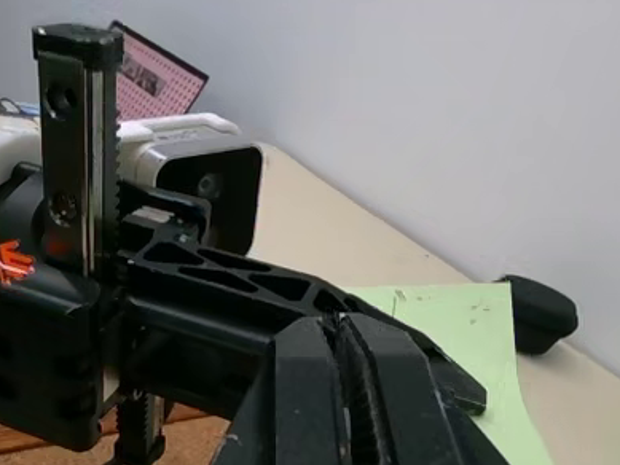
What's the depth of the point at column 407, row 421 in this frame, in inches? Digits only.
2.7

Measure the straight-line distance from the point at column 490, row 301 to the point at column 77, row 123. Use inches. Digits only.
4.0

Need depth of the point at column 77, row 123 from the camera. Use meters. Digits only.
0.116

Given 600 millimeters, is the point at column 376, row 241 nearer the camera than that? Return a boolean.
False

